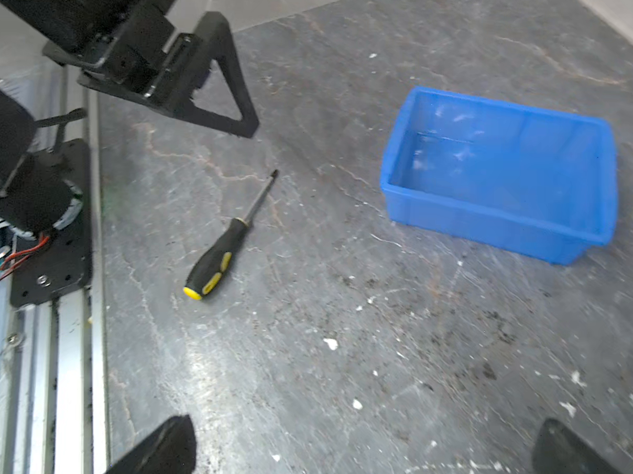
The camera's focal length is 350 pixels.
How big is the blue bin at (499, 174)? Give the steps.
True size ≈ 20.6 cm
Edge pixels: (383, 156), (616, 197)
Size in pixels = √((616 − 383)² + (197 − 156)²) = 237 px
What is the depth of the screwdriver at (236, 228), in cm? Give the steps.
True size ≈ 15.8 cm
Edge pixels: (190, 296), (277, 170)
Size in pixels = √((277 − 190)² + (296 − 170)²) = 153 px
Distance = focal length × true size / size in pixels = 350 × 15.8 / 153 = 36.1 cm
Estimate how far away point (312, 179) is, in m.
0.40
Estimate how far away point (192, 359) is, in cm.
31.4
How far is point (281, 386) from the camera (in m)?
0.30
